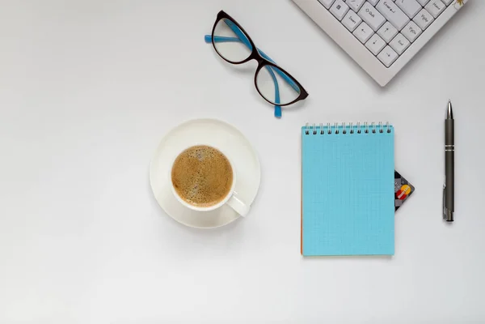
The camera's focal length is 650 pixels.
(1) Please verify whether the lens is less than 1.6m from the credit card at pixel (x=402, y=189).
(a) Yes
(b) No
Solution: (a)
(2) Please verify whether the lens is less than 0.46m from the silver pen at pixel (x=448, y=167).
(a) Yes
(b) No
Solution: (b)
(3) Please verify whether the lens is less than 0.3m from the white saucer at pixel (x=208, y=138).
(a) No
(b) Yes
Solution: (a)
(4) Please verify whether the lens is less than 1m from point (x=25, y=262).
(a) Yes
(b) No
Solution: (a)
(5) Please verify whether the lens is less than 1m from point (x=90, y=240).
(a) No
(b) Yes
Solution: (b)
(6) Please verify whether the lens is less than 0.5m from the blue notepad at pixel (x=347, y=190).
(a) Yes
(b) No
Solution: (b)
